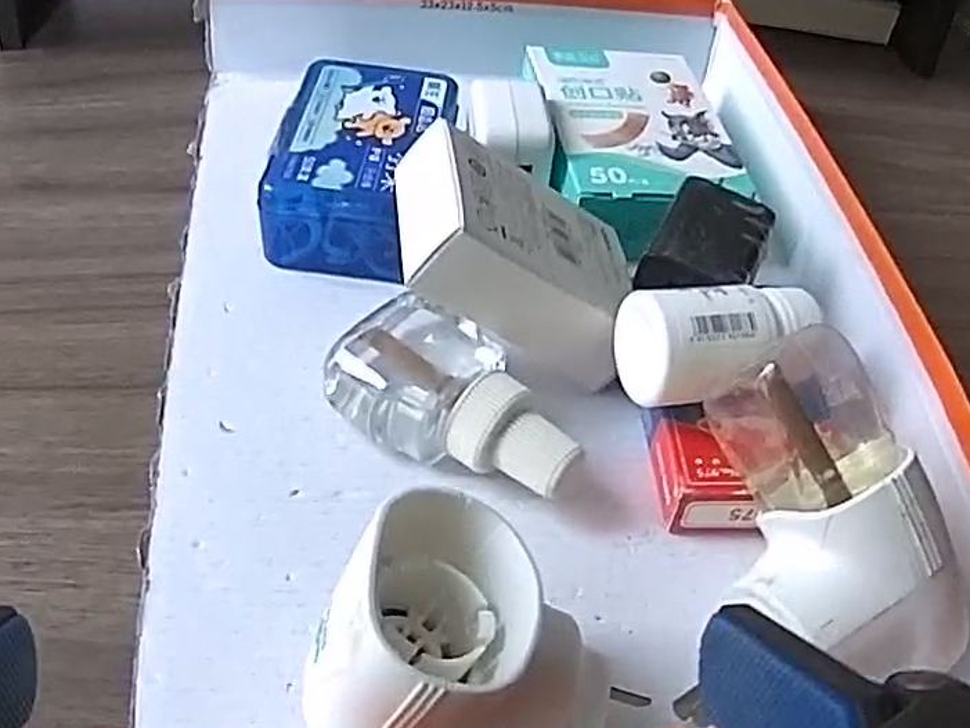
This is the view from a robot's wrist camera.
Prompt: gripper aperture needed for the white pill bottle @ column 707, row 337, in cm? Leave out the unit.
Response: 2.9

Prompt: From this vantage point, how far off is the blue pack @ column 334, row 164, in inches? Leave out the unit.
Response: 13.1

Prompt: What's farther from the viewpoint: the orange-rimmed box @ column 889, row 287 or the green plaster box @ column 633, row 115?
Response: green plaster box

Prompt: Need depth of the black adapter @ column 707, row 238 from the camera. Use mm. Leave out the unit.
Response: 302

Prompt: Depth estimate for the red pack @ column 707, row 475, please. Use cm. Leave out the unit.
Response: 26.7

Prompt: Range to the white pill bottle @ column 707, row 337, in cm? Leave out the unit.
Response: 26.2

